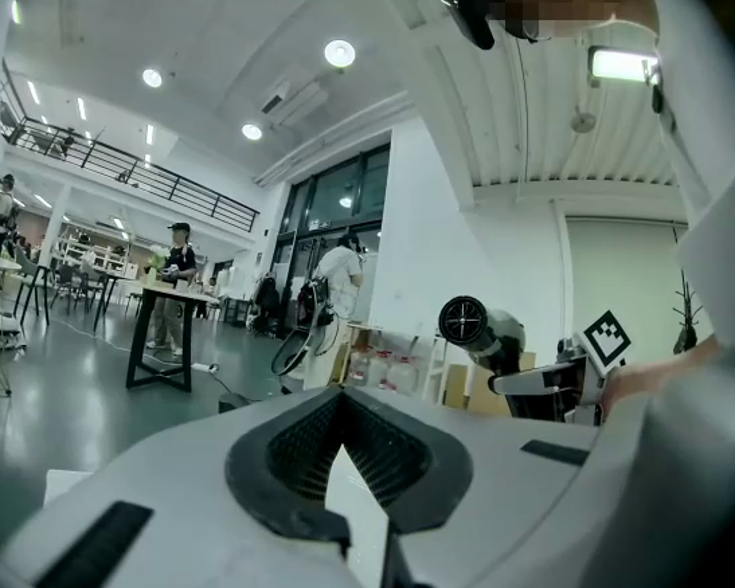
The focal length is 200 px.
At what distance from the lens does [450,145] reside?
1575 millimetres

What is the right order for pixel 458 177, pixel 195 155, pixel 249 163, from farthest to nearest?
pixel 249 163 > pixel 195 155 > pixel 458 177

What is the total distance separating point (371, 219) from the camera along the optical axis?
141.92 inches

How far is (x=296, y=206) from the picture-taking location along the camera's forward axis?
536.0cm

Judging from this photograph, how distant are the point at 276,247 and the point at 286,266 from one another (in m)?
0.976

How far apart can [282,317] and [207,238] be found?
3530 millimetres

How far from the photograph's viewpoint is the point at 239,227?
17.327 feet

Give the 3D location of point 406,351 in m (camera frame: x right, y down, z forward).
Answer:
(0.445, 0.642, 2.240)

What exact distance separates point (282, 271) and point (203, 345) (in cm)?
287.5

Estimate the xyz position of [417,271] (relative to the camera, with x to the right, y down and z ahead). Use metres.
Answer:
(0.662, -0.292, 2.660)

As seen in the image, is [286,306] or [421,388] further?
[286,306]

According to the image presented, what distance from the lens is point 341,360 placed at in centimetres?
232.3

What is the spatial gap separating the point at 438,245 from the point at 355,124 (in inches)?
135.48

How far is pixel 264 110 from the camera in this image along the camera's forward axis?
9.823 ft

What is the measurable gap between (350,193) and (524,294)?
3888mm

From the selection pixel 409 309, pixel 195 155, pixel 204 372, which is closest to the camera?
pixel 204 372

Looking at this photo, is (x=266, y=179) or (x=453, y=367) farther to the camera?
(x=266, y=179)

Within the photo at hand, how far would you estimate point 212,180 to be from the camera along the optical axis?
4.415 meters

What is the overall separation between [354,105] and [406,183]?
2745 millimetres

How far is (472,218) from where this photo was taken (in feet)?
7.944

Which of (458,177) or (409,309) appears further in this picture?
(409,309)

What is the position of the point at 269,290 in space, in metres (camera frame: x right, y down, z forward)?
(-2.239, -0.070, 4.270)

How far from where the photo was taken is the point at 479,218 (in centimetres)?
237.2
